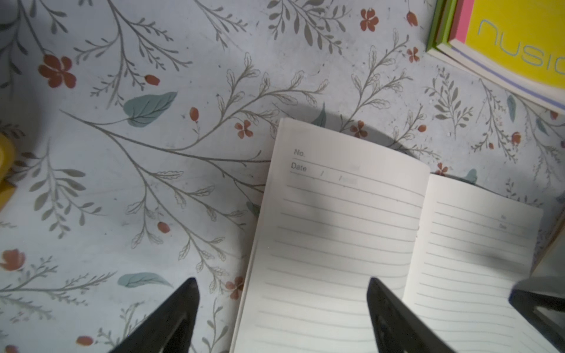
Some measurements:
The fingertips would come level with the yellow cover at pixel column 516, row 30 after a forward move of 120 mm.
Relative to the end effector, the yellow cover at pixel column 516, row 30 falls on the right.
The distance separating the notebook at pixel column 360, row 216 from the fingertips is 63 mm.
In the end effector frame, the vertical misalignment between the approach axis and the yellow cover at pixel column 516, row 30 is 113 mm up.
